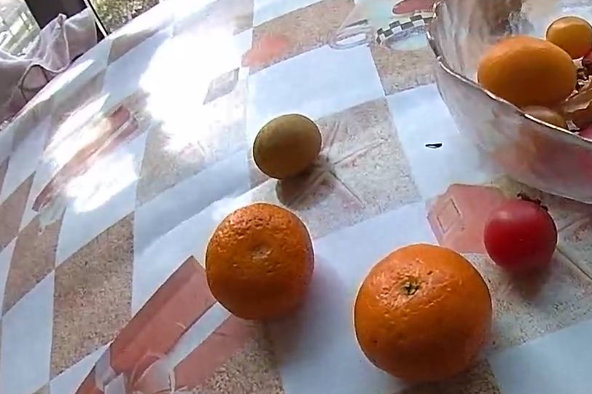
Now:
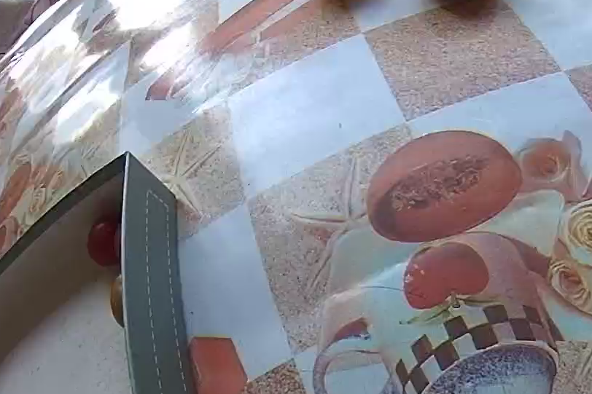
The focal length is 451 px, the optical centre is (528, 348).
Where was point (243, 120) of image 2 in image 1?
out of view
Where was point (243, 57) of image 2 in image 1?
out of view
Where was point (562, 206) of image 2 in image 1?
out of view
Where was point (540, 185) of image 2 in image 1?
out of view
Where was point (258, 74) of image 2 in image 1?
out of view
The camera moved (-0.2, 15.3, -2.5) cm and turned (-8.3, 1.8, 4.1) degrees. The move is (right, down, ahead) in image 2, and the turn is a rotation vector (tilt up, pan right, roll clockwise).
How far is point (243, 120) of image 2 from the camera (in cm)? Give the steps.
Match in image 1: out of view, so can't triangulate
Depth ~ 14.1 cm
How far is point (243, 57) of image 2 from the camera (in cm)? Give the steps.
Match in image 1: out of view, so can't triangulate
Depth ~ 14.6 cm
